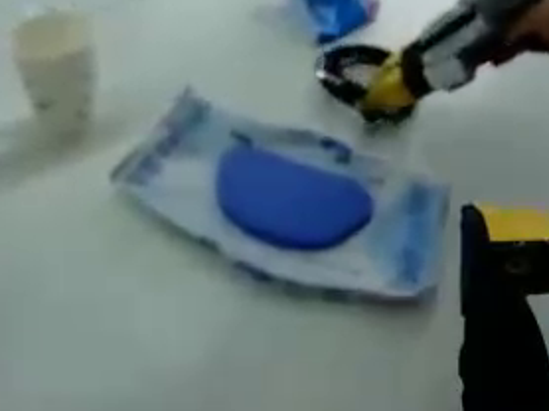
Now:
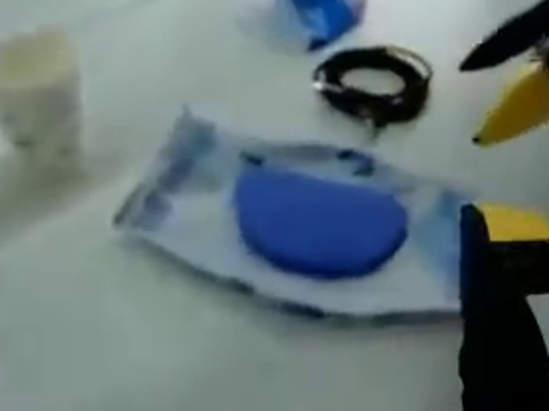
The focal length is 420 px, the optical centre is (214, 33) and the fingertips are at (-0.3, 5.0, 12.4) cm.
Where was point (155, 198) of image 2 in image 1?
[150, 161]
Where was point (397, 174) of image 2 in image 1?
[373, 165]
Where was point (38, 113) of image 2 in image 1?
[57, 81]
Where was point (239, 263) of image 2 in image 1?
[212, 226]
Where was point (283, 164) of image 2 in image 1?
[268, 145]
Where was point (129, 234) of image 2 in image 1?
[122, 188]
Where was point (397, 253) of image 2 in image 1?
[357, 235]
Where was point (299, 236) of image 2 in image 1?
[269, 209]
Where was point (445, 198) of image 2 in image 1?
[415, 191]
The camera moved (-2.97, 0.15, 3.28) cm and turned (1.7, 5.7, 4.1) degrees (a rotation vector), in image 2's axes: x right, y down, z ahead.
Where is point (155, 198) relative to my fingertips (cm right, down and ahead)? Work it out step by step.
Match in image 1: (150, 161)
Lens distortion: small
Without the rotation = (150, 161) rotated by (-1.7, -5.7, -4.1) degrees = (116, 183)
Disparity in x = 116 - 155 = -39 px
Pixels from centre = 116 - 214 = -98 px
Depth = (focal length * move right - pixels from centre * move ahead) / disparity = (420 * (-2.97) - (-98) * 3.28) / (-39) = (-1247.4 - (-321.44)) / (-39) = -925.96 / (-39) = 23.7 cm
Right of the camera: about -3.5 cm
Down from the camera: about 10.0 cm
From the fingertips = (right, down, depth) - fingertips = (-3.5, 10.0, 23.7) - (-0.3, 5.0, 12.4) = (-3.2, 5.0, 11.3) cm
Between the fingers? no
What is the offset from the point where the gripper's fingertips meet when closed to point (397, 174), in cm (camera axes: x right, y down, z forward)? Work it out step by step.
Match in image 1: (373, 165)
Lens distortion: too large to triangulate
Depth: about 25.9 cm
Right of the camera: about 12.7 cm
Down from the camera: about 9.8 cm
From the fingertips = (right, down, depth) - fingertips = (12.7, 9.8, 25.9) - (-0.3, 5.0, 12.4) = (13.0, 4.8, 13.5) cm
Between the fingers? no
